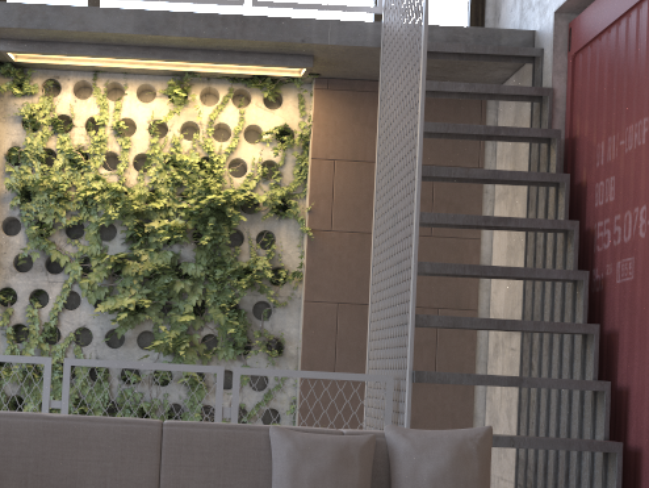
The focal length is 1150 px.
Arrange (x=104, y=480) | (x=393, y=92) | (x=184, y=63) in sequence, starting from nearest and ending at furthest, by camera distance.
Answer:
(x=104, y=480) → (x=393, y=92) → (x=184, y=63)

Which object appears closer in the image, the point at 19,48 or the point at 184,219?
the point at 19,48

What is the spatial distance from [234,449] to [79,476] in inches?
21.1

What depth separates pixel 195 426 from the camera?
3885 mm

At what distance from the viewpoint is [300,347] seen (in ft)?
26.7

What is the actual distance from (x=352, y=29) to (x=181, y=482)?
4.30 metres

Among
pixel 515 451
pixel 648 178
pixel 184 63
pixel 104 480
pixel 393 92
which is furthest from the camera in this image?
pixel 184 63

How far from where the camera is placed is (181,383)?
8096mm

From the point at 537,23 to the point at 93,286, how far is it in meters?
3.42

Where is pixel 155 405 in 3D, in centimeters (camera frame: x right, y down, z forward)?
(-120, 115, 806)

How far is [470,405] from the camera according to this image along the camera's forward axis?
26.8 ft

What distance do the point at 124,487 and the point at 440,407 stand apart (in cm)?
457

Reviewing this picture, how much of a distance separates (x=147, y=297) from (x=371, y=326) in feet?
5.94

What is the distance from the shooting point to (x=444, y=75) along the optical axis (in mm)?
8162

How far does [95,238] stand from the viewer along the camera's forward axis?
807cm

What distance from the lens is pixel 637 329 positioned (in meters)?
5.93

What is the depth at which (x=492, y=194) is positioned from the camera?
8.36 metres

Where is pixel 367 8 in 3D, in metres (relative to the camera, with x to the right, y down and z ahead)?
(0.26, -1.49, 7.53)

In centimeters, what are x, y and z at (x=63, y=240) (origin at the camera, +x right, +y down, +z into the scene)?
(-187, -3, 812)

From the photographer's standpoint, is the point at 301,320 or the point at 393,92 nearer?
the point at 393,92

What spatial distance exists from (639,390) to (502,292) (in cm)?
220

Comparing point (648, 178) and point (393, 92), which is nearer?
point (648, 178)

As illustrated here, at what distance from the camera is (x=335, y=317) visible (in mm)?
8108
